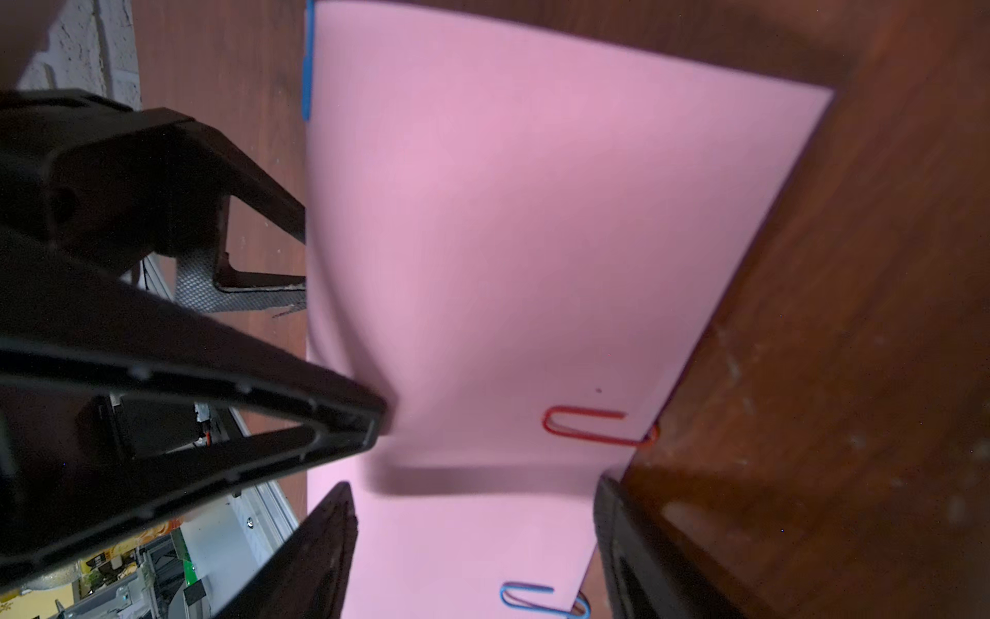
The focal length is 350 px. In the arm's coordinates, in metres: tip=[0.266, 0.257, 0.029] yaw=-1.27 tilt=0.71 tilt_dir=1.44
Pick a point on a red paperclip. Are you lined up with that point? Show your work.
Red paperclip: pixel (558, 430)
Spot straight below the gripper: (503, 479)
Gap right in the image ≈ 0.014 m
Gap up in the image ≈ 0.018 m
Image right, in the arm's axes = (cos(yaw), sin(yaw)) = (cos(-1.27), sin(-1.27)) = (0.296, -0.955)
Image up, in the arm's axes = (-sin(yaw), cos(yaw)) = (0.955, 0.296)
Move = gap right · image right + gap up · image up = 0.014 · (0.296, -0.955) + 0.018 · (0.955, 0.296) = (0.021, -0.008) m
Target = tip + move = (0.266, 0.257) + (0.021, -0.008) = (0.287, 0.249) m
Length of the move = √(0.021² + (-0.008)²) = 0.022 m
Lined up (within 0.02 m)? 0.022 ≥ 0.02, so no
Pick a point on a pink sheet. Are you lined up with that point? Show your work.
Pink sheet: pixel (544, 179)
Spot straight below the gripper: (503, 479)
Gap right in the image ≈ 0.017 m
Gap up in the image ≈ 0.078 m
Image right, in the arm's axes = (cos(yaw), sin(yaw)) = (cos(-1.27), sin(-1.27)) = (0.296, -0.955)
Image up, in the arm's axes = (-sin(yaw), cos(yaw)) = (0.955, 0.296)
Move = gap right · image right + gap up · image up = 0.017 · (0.296, -0.955) + 0.078 · (0.955, 0.296) = (0.080, 0.007) m
Target = tip + move = (0.266, 0.257) + (0.080, 0.007) = (0.346, 0.264) m
Length of the move = √(0.080² + 0.007²) = 0.080 m
Lined up (within 0.02 m)? 0.080 ≥ 0.02, so no
